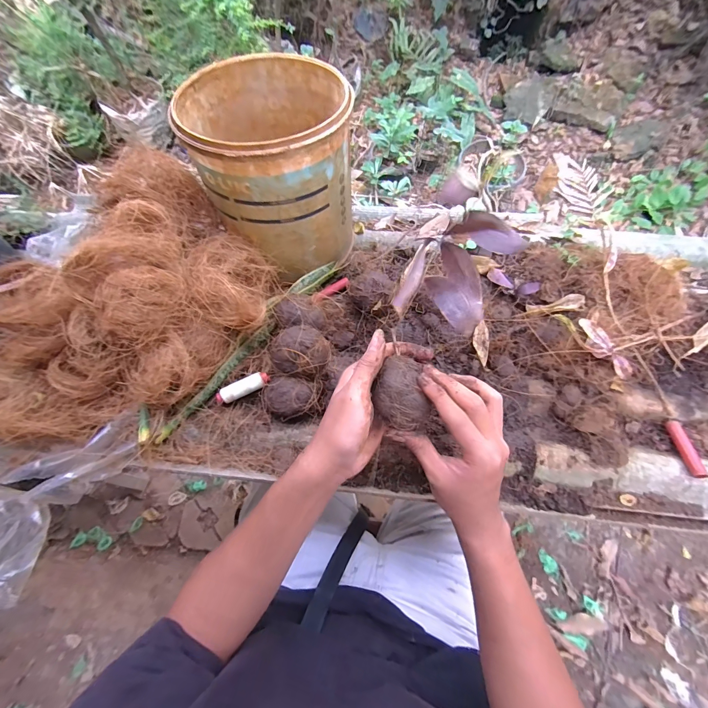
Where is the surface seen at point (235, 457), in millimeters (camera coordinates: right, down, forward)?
(-131, 115, 369)

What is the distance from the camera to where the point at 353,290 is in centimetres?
40.5

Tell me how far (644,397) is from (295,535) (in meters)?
0.40

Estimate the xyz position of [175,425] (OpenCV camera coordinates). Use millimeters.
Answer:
(-195, 78, 363)

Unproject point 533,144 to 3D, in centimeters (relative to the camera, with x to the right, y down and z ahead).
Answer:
(109.7, -128.2, 203.4)

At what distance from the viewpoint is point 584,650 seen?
2.747 ft

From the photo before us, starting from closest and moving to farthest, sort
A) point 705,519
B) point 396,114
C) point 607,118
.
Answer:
point 705,519, point 396,114, point 607,118

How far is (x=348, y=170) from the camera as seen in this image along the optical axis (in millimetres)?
377

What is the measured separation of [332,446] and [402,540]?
328 mm

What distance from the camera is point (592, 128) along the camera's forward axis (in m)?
1.93

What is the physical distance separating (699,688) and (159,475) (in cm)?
153.6

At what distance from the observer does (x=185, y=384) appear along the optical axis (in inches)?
13.55

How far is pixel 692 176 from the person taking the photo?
5.966 ft

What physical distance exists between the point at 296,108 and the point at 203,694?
0.59m

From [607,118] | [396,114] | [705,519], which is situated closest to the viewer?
[705,519]

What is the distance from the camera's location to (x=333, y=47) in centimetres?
213.9

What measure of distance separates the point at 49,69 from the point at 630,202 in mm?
3126

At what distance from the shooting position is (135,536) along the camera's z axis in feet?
3.10

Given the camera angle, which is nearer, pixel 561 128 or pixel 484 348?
pixel 484 348

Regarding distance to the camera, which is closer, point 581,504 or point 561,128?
point 581,504

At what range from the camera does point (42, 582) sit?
0.92 m

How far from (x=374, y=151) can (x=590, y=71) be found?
1463mm

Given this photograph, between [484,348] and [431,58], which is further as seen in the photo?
[431,58]
